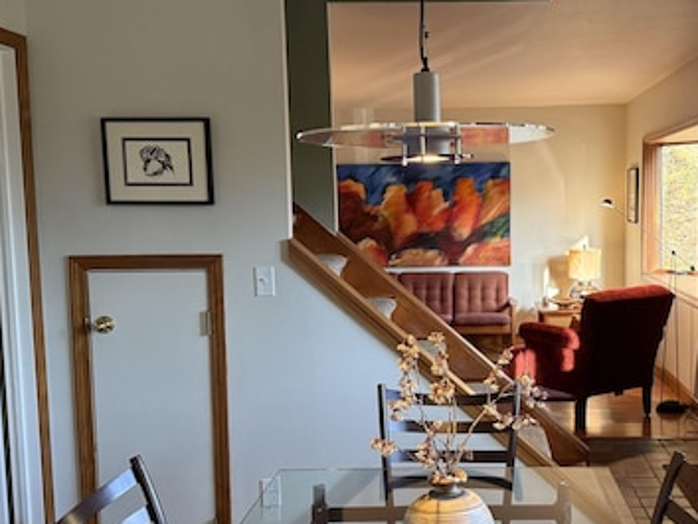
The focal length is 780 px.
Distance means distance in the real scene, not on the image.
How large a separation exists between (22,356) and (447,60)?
299cm

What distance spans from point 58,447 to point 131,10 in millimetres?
1657

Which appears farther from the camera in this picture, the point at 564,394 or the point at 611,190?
the point at 611,190

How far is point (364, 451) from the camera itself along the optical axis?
9.85 feet

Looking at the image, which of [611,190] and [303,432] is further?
[611,190]

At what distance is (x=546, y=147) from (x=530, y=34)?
3.17 meters

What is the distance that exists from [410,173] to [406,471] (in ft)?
16.8

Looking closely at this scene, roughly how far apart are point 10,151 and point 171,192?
1.88 ft

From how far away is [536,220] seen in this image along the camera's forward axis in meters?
7.25

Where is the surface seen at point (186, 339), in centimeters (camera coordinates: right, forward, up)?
(-60, 305, -29)

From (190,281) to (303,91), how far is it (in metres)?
1.06

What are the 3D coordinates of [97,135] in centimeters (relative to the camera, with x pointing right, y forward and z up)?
(-91, 303, 46)

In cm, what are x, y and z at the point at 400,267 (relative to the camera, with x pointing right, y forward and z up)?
(51, 756, -6)

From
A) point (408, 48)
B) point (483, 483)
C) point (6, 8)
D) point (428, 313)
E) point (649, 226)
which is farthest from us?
point (649, 226)

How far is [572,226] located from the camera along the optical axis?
7211mm

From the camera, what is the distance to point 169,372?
3.06m

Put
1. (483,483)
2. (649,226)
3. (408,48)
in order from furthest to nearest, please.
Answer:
(649,226)
(408,48)
(483,483)

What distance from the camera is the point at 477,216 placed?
289 inches

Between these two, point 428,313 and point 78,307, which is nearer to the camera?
point 78,307

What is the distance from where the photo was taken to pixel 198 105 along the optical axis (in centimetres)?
298

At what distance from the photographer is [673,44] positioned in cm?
441

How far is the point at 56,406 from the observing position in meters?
3.11

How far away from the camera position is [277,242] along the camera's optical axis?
2.97 metres
